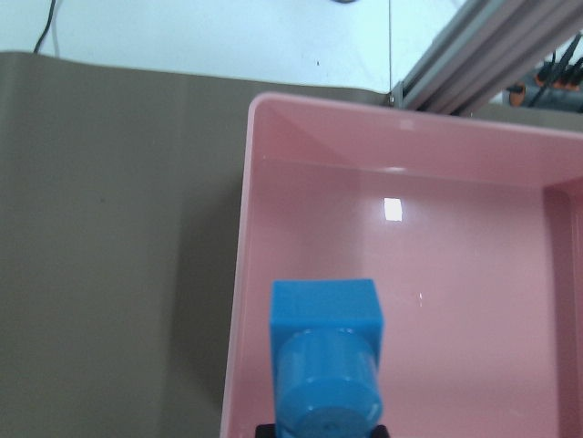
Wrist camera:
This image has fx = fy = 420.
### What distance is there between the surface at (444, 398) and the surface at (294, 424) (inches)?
10.5in

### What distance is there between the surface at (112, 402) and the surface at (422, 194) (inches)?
12.0in

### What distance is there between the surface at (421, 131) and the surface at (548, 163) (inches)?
5.0in

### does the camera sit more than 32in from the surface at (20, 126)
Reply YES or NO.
NO

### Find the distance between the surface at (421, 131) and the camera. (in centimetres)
30.2cm

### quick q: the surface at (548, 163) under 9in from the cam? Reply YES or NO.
NO

